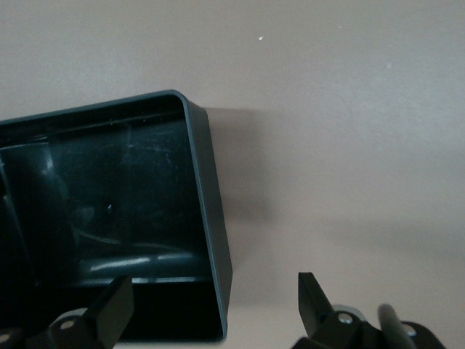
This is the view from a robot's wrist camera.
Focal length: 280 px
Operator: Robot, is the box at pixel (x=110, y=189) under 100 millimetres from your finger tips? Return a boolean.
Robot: False
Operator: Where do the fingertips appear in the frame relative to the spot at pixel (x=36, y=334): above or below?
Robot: Above
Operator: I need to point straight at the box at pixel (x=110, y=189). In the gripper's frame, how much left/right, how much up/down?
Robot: Left by 143 millimetres and up by 20 millimetres
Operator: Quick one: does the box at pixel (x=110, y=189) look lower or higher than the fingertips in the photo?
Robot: Higher
